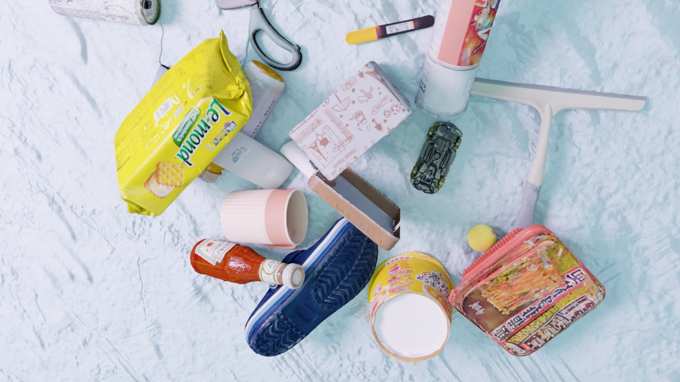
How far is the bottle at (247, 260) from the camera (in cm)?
71.8
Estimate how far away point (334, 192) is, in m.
0.688
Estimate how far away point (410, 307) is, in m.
0.660
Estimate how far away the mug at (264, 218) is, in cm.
73.2
